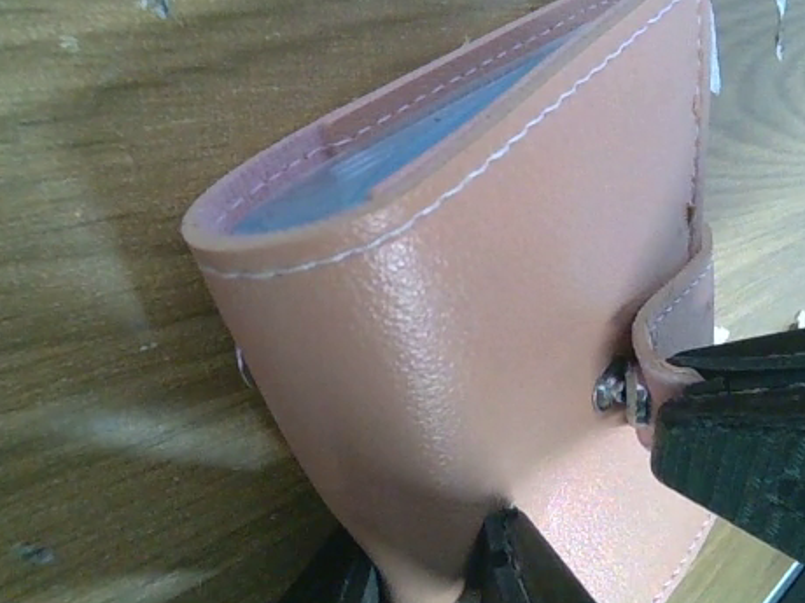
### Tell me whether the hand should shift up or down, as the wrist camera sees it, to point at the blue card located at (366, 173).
up

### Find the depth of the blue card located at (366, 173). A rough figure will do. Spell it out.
three inches

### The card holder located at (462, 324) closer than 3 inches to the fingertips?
yes

